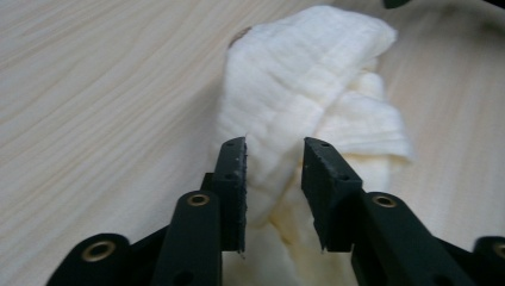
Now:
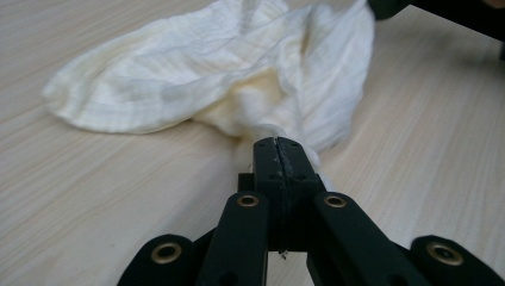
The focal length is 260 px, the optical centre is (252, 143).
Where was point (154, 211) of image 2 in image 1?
out of view
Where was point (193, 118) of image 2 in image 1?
moved
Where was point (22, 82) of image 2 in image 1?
out of view
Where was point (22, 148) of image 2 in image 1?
out of view
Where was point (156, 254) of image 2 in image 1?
on the gripper
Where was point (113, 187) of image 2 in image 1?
hidden
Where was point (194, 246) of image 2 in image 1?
on the gripper
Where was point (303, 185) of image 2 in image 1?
on the gripper
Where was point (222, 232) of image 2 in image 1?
on the gripper
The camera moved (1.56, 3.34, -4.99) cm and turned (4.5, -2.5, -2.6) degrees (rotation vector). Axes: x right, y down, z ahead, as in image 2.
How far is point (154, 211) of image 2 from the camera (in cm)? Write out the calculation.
Match in image 1: out of view, so can't triangulate
Depth by eye ≈ 15.8 cm
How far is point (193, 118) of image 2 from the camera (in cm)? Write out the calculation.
Match in image 1: it moved, so can't triangulate
Depth by eye ≈ 19.4 cm
